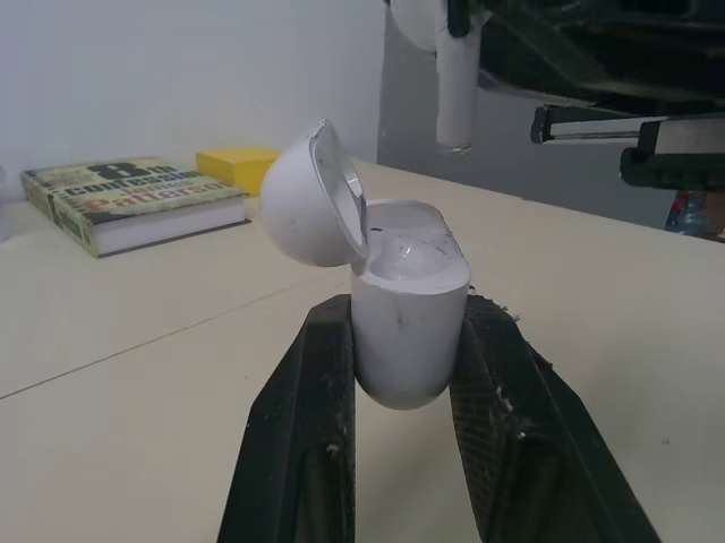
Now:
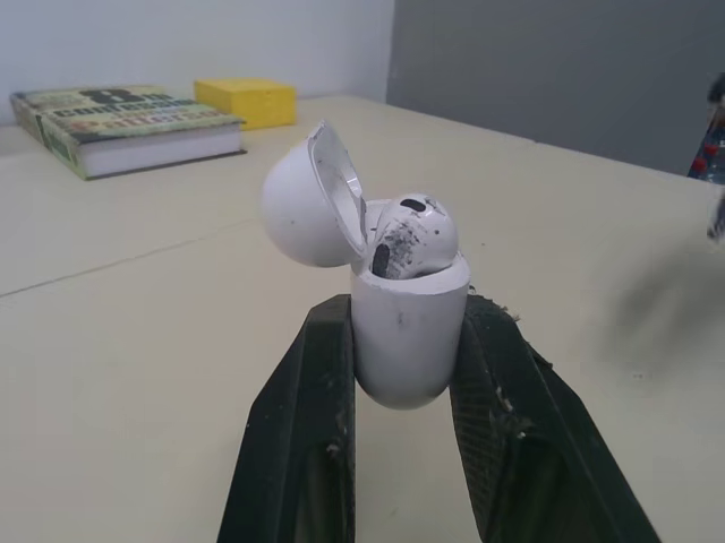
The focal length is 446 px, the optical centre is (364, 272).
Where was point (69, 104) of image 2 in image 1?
[79, 181]
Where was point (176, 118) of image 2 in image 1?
[182, 192]
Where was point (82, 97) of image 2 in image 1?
[90, 173]
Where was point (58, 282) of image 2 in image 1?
[78, 369]
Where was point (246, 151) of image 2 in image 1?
[250, 220]
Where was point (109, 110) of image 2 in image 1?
[117, 186]
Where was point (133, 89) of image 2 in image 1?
[137, 162]
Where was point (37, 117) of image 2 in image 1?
[49, 196]
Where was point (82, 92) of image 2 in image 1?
[89, 167]
